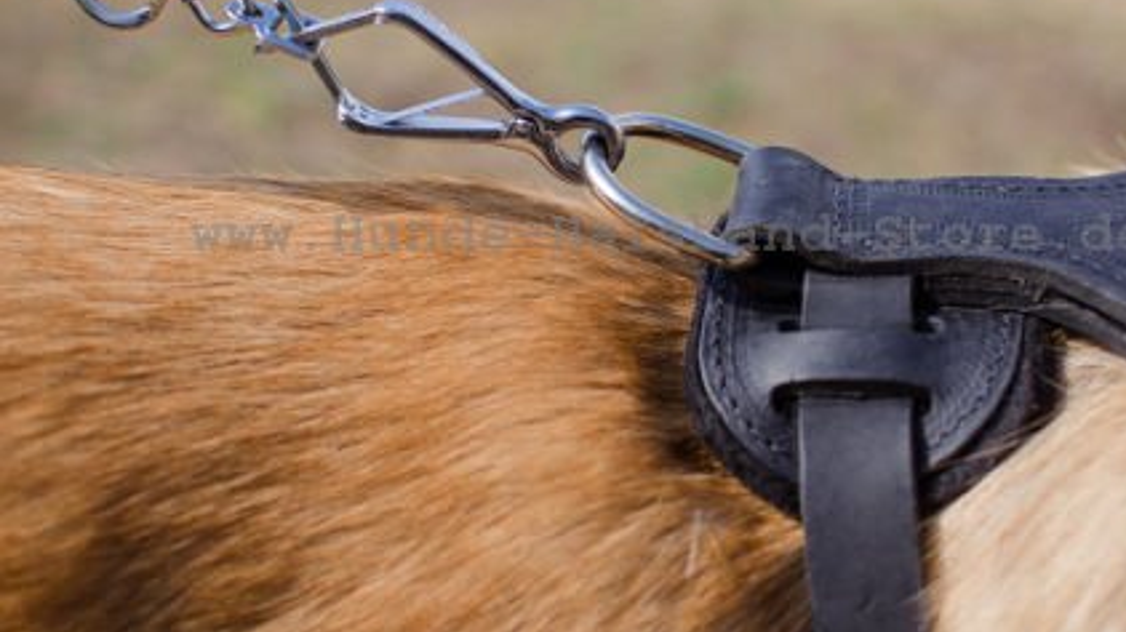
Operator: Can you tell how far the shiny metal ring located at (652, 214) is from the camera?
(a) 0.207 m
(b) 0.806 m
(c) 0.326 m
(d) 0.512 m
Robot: d
